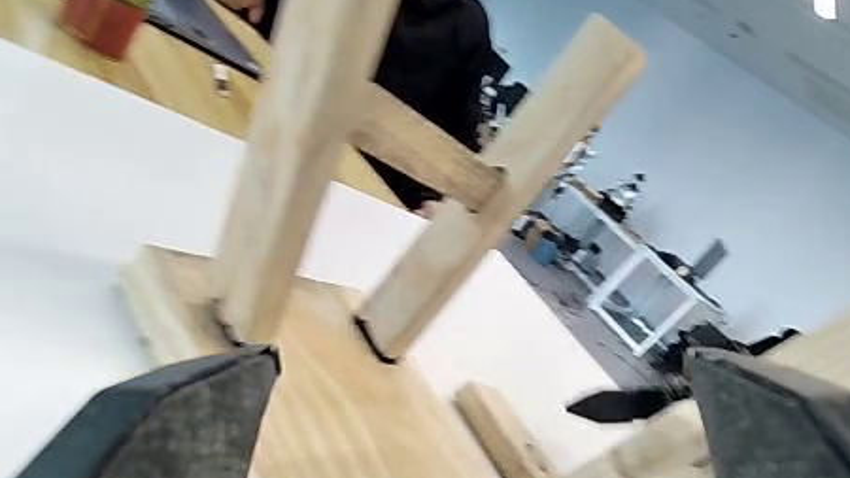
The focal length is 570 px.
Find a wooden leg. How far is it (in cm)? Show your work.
Location: (599, 65)
Edges: (376, 346), (623, 35)
Apparent span = sqrt((623 - 376)^2 + (346 - 35)^2) = 397 px
Real span ≈ 20.7 cm
Depth = focal length * real span / apparent span = 570 * 20.7 / 397 = 29.7 cm
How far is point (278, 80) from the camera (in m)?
0.206
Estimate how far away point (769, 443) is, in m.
0.073
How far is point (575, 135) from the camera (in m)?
0.293
